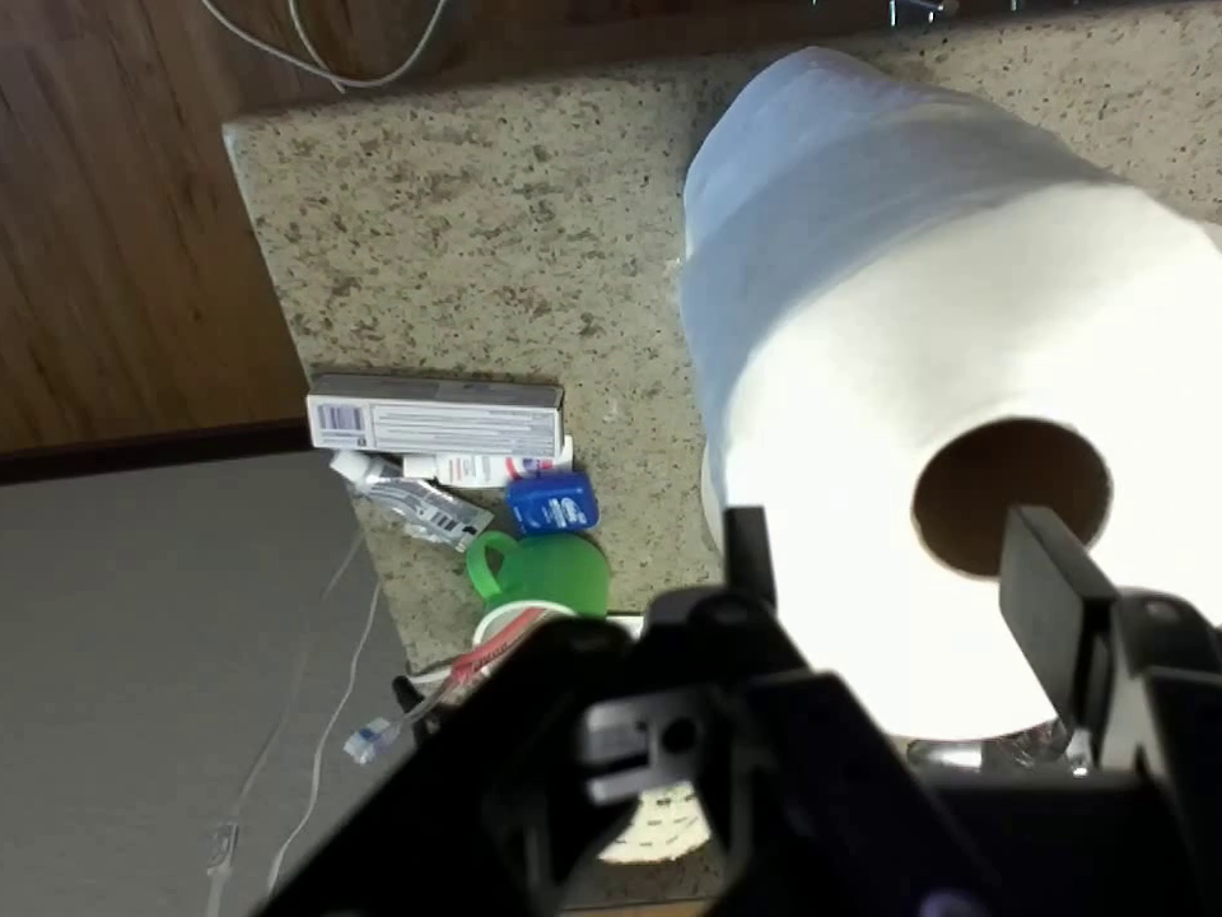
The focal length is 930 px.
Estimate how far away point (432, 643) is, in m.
0.661
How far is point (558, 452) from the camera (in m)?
0.554
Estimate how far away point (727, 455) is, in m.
0.196
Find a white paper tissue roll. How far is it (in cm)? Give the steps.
Position in the image: (1026, 354)
Edge pixels: (725, 496), (1200, 229)
Apparent span = √((1200 - 725)² + (496 - 229)²) = 545 px
True span ≈ 10.4 cm
Distance from the camera = focal length × true span / apparent span = 930 × 10.4 / 545 = 17.7 cm
